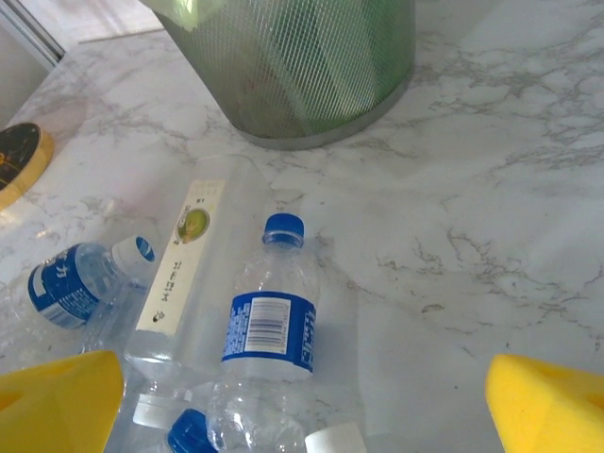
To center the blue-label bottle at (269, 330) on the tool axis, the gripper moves 2.1 cm left and 7.3 cm down.
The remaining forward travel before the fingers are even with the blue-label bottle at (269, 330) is 10.4 cm.
